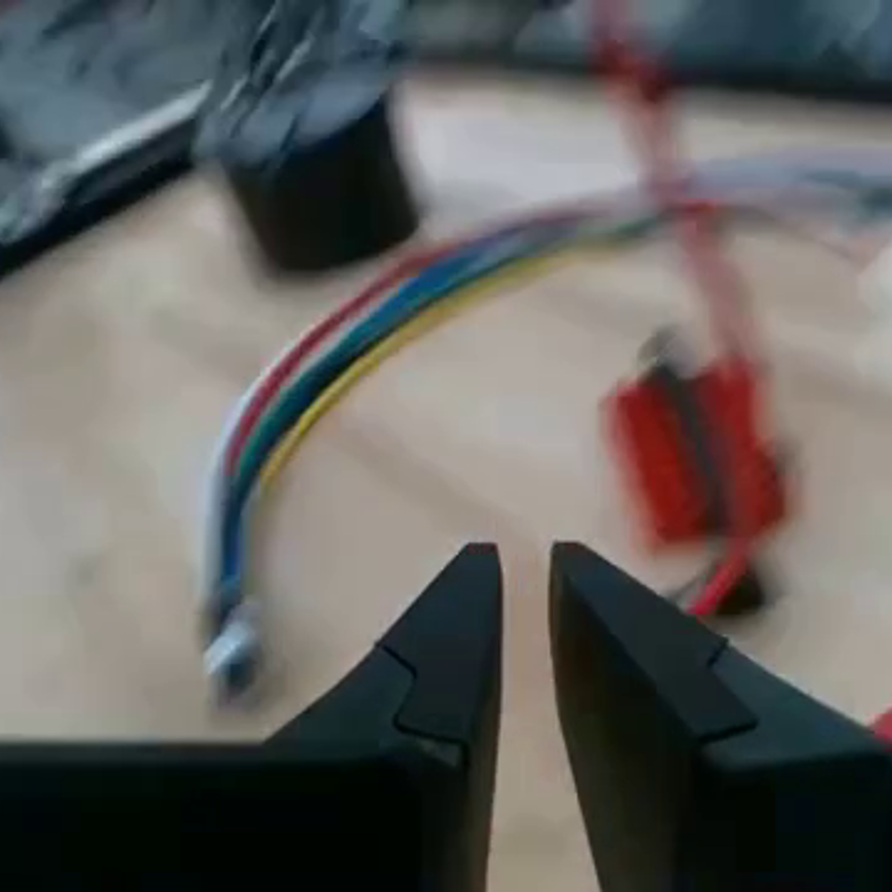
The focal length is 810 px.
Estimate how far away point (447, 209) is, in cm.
46.6
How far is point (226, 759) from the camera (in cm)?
3.5
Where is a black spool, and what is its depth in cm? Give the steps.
Location: (306, 147)
Edges: (293, 88), (347, 263)
Size in the image = √((347 - 293)² + (263 - 88)²) = 183 px
Physical size ≈ 9.4 cm
Distance from the camera = focal length × physical size / size in the image = 810 × 9.4 / 183 = 41.6 cm
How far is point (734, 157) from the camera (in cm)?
42.7
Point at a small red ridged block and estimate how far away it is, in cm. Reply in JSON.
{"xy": [652, 454], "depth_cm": 26.0}
